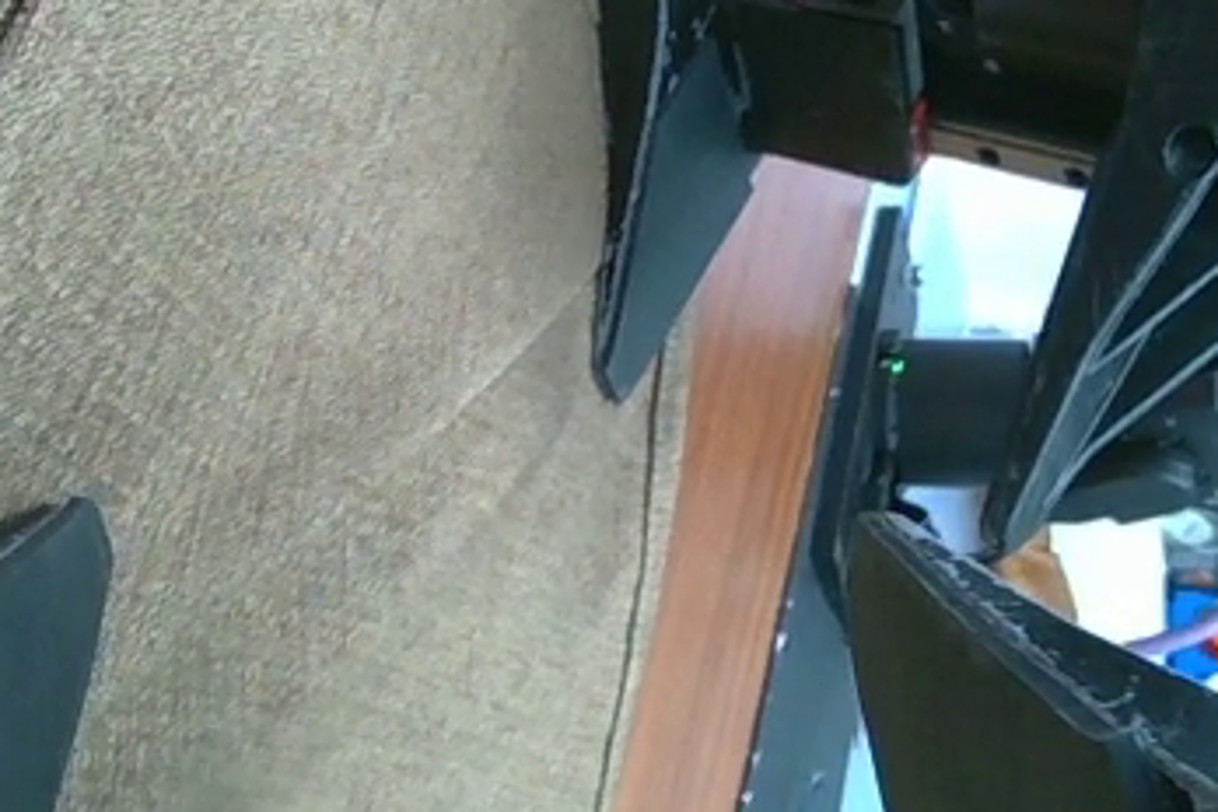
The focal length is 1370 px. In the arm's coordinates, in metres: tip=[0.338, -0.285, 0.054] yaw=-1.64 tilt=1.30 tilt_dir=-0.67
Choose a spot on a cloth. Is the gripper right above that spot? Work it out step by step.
Cloth: pixel (145, 169)
Going straight down, the gripper lands at: (173, 522)
Gap right in the picture ≈ -0.010 m
Gap up in the picture ≈ 0.041 m
Picture right, in the arm's axes = (cos(yaw), sin(yaw)) = (cos(-1.64), sin(-1.64)) = (-0.069, -0.998)
Picture up, in the arm's axes = (-sin(yaw), cos(yaw)) = (0.998, -0.069)
Move = gap right × picture right + gap up × picture up = -0.010 × (-0.069, -0.998) + 0.041 × (0.998, -0.069) = (0.042, 0.007) m
Goal = tip + move = (0.338, -0.285) + (0.042, 0.007) = (0.380, -0.278) m
Length of the move = √(0.042² + 0.007²) = 0.043 m
Lined up (within 0.02 m)? 0.043 ≥ 0.02, so no
